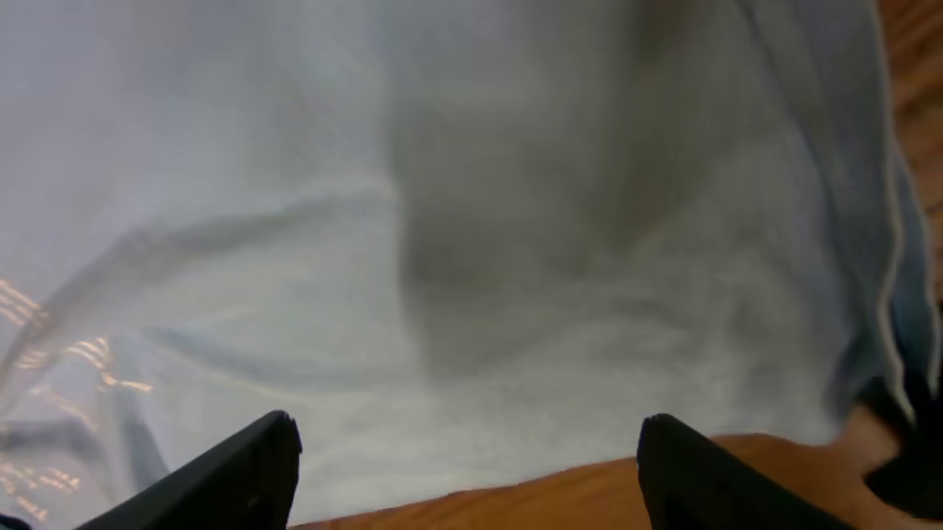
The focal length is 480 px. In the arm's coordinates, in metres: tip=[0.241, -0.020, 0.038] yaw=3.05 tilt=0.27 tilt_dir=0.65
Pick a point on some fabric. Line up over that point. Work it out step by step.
Fabric: pixel (441, 221)
Where the gripper would land: (502, 290)
Gap right in the image ≈ -0.017 m
Gap up in the image ≈ 0.021 m
Image right, in the arm's axes = (cos(yaw), sin(yaw)) = (cos(3.05), sin(3.05)) = (-0.996, 0.091)
Image up, in the arm's axes = (-sin(yaw), cos(yaw)) = (-0.091, -0.996)
Move = gap right × image right + gap up × image up = -0.017 × (-0.996, 0.091) + 0.021 × (-0.091, -0.996) = (0.015, -0.022) m
Goal = tip + move = (0.241, -0.020) + (0.015, -0.022) = (0.256, -0.042) m
Length of the move = √(0.015² + (-0.022)²) = 0.027 m
Lined up before moving (within 0.02 m)? 0.027 ≥ 0.02, so no
